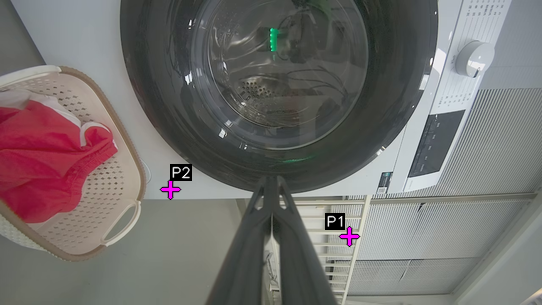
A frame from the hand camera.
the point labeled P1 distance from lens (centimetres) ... 194
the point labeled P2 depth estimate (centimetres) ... 52
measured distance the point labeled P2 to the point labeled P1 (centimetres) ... 185
